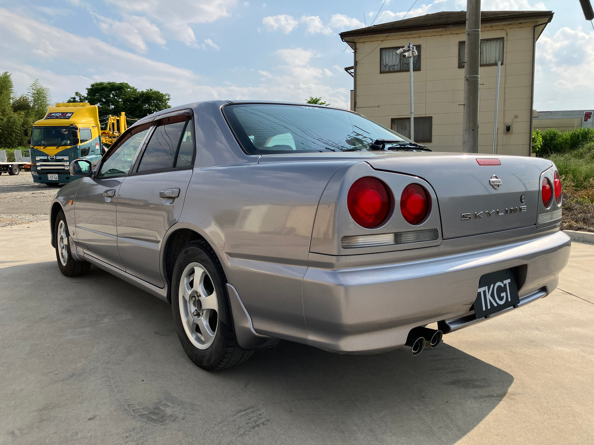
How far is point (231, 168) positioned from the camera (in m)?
2.33

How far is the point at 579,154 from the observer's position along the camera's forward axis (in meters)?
18.3

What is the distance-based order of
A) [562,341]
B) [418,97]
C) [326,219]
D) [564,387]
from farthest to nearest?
[418,97] → [562,341] → [564,387] → [326,219]

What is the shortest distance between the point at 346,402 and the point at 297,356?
59 centimetres

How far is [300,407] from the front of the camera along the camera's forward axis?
2.16 m

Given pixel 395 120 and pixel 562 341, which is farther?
pixel 395 120

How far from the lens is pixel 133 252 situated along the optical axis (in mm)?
3135

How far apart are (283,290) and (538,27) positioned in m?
21.2

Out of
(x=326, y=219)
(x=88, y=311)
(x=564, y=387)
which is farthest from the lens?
(x=88, y=311)

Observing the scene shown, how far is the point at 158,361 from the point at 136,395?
0.41 metres

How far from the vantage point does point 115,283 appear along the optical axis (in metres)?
4.48

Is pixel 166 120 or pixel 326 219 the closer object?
pixel 326 219

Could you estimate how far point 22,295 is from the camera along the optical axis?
158 inches

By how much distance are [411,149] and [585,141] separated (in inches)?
1379

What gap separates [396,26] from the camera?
19.6 m

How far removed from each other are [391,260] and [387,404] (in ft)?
2.59

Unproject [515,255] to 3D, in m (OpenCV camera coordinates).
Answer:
(1.04, 0.16, 2.21)

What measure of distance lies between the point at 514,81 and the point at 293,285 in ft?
66.5

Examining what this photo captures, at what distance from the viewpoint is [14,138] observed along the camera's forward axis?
160ft

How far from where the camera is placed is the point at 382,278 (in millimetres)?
1762

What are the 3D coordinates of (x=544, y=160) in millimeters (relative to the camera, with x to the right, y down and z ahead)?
(1369, -344, 2564)

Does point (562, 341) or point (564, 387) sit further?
point (562, 341)

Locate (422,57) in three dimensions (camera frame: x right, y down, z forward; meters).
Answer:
(5.25, -6.91, 19.45)
